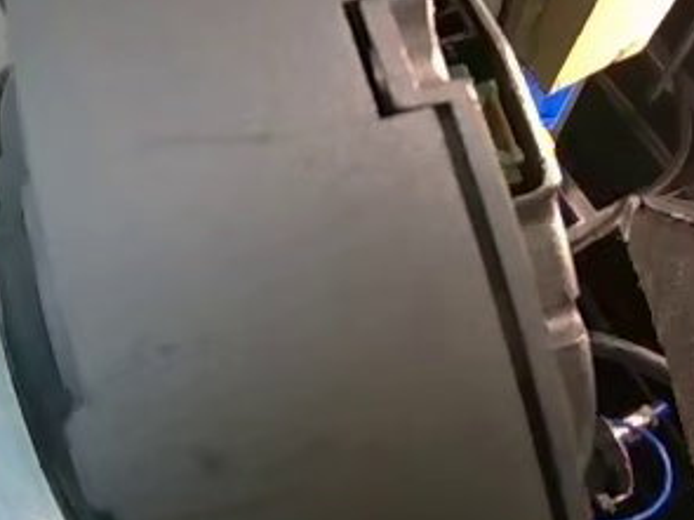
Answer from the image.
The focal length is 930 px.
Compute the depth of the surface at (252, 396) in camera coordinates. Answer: Approximately 6.7 centimeters.
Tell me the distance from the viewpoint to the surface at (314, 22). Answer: I'd say 7.1 centimeters.
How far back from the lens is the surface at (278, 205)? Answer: I'd estimate 6.7 centimeters.
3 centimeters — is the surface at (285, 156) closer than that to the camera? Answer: No
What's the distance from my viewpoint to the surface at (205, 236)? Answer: I'd say 6.8 centimeters.
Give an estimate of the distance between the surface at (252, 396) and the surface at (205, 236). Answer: Around 1.2 centimeters, point to point.
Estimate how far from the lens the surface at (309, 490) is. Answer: Roughly 7.0 centimeters from the viewpoint.
